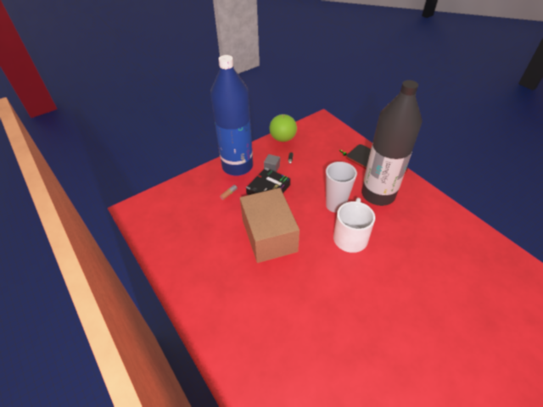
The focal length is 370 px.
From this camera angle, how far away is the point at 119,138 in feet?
7.596

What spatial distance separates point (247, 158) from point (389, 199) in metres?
0.375

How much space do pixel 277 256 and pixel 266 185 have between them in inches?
8.02

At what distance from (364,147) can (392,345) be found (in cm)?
56.7

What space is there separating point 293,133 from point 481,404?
0.755 meters

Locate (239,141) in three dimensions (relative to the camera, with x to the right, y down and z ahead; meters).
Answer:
(-0.079, -0.155, 0.930)

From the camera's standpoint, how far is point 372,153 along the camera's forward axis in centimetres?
85.3

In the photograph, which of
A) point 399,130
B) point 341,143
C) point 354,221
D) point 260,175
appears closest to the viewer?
point 399,130

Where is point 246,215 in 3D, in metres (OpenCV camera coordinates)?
(-0.054, 0.027, 0.813)

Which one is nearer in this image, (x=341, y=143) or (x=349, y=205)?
(x=349, y=205)

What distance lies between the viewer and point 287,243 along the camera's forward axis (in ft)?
2.657

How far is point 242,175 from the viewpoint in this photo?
40.01 inches

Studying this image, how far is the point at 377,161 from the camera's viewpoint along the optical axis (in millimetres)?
848

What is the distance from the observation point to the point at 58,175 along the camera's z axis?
82.72 inches

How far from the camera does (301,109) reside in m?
2.491

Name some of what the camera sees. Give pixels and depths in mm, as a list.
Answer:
- box (269, 225): 795 mm
- block (272, 162): 998 mm
- cup (338, 188): 849 mm
- bottle (232, 119): 877 mm

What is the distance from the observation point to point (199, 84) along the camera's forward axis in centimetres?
271.9
